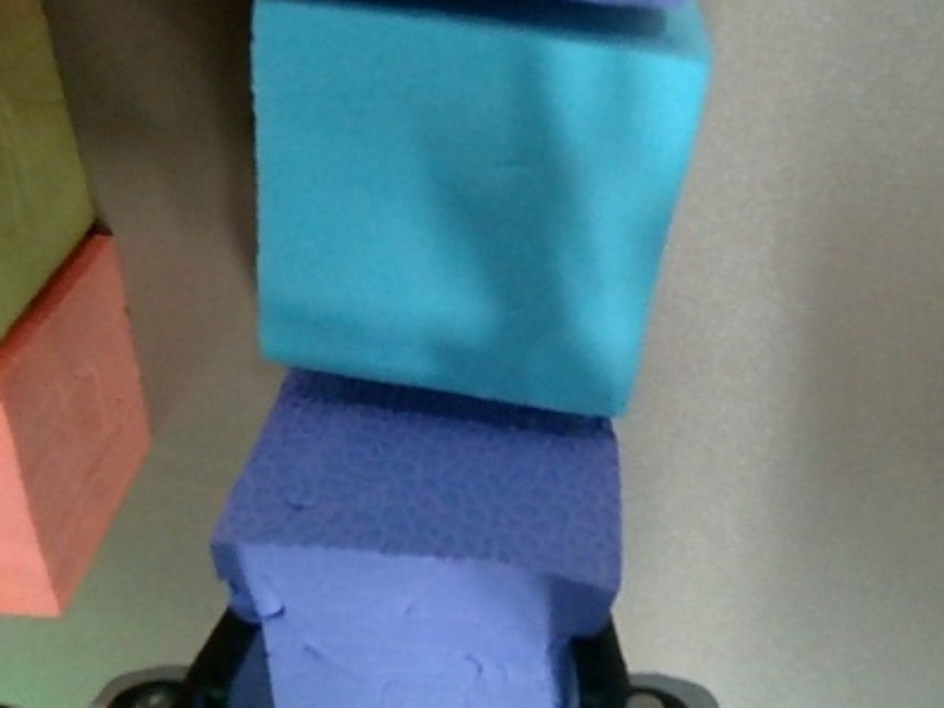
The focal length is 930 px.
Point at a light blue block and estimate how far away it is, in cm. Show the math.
Location: (477, 148)
Endpoints: (261, 177), (672, 212)
Apparent span = sqrt((672 - 261)**2 + (212 - 177)**2) = 412 px
Actual span ~ 5.9 cm
Depth = focal length * actual span / apparent span = 930 * 5.9 / 412 = 13.3 cm
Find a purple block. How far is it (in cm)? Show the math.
Location: (418, 542)
Endpoints: (231, 587), (566, 639)
Apparent span = sqrt((566 - 231)**2 + (639 - 587)**2) = 339 px
Actual span ~ 5.0 cm
Depth = focal length * actual span / apparent span = 930 * 5.0 / 339 = 13.7 cm
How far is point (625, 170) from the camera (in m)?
0.126
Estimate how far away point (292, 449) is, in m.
0.148
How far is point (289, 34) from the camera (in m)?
0.123
